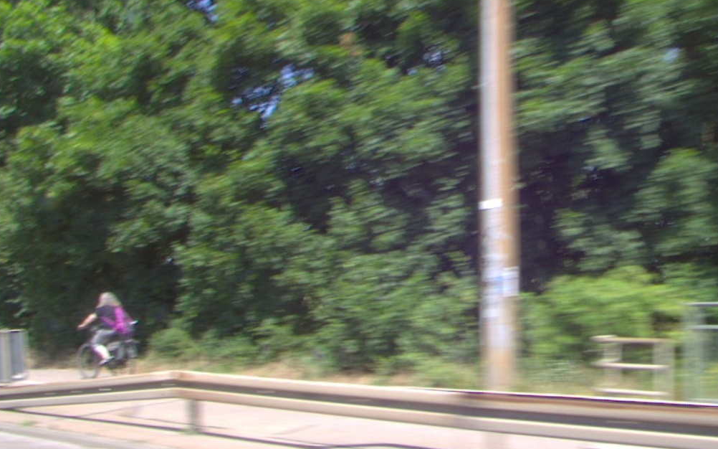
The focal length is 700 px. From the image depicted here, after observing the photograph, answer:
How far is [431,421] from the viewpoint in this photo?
6.10m

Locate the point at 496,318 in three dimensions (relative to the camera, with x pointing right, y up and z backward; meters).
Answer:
(2.07, -1.35, -10.39)

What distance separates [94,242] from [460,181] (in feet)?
29.3

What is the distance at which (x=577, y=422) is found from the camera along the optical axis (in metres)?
5.27

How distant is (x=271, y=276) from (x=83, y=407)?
162 inches

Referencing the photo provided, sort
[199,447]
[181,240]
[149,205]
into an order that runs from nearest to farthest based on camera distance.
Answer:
[199,447] < [149,205] < [181,240]

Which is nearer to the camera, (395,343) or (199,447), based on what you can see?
(199,447)

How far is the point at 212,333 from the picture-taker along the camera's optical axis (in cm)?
1510

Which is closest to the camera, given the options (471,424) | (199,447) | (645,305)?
(471,424)

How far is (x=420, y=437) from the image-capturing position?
25.0 ft

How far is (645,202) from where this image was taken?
34.5 feet

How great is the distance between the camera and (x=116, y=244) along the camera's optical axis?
15.9 m

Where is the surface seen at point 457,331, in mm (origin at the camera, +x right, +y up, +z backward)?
(1594, -1661, -11287)

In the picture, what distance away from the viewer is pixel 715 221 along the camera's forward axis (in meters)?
10.3

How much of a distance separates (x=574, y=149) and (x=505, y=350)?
3241 millimetres

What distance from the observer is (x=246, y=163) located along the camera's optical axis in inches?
619

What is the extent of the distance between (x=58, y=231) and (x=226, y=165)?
477cm

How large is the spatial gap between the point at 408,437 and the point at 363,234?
5933mm

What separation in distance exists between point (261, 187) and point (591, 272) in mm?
6562

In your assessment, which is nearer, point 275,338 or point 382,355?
point 382,355

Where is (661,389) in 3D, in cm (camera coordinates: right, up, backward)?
(382, -198, -830)

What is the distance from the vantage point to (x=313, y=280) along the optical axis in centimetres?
1364

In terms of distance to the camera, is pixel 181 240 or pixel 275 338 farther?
pixel 181 240
